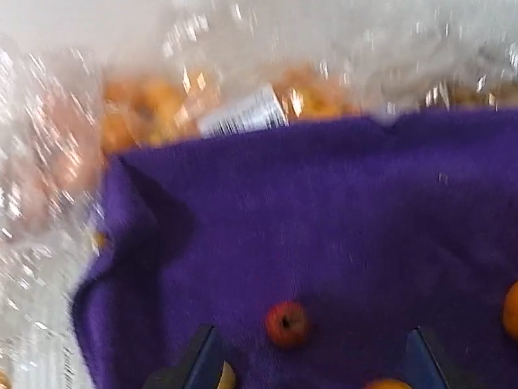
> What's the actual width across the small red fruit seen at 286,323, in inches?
approx. 0.8 in
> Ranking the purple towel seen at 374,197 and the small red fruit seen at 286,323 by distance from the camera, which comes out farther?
the purple towel
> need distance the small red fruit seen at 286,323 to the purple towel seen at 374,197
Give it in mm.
approx. 109 mm
